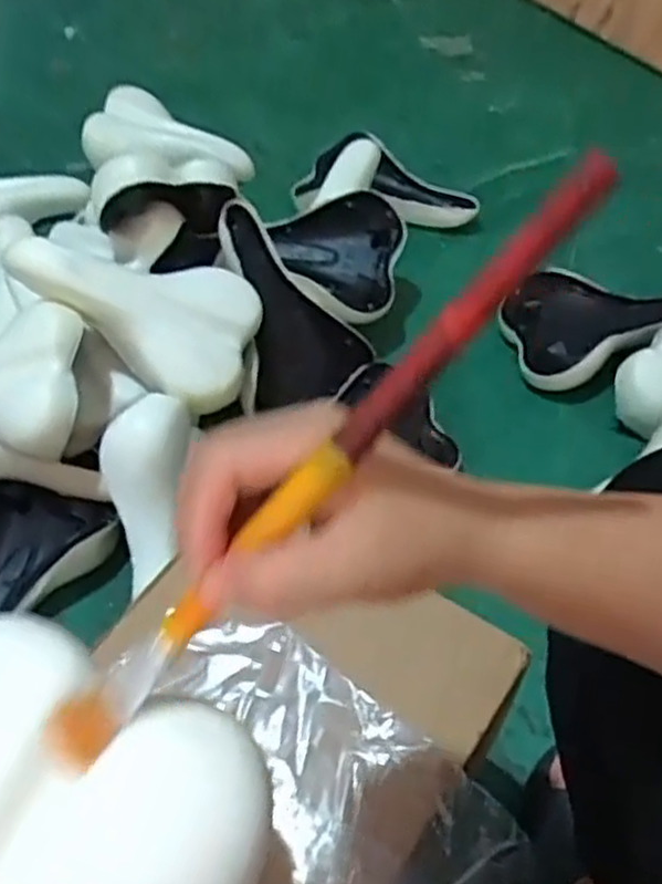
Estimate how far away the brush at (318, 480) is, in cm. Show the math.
Opposite edges: (603, 153), (57, 754)
True span parallel to the image plane: about 27.1 cm
Apparent span = sqrt((603 - 57)^2 + (754 - 153)^2) = 812 px
Focal length: about 810 px
Distance = focal length * true span / apparent span = 810 * 27.1 / 812 = 27.0 cm
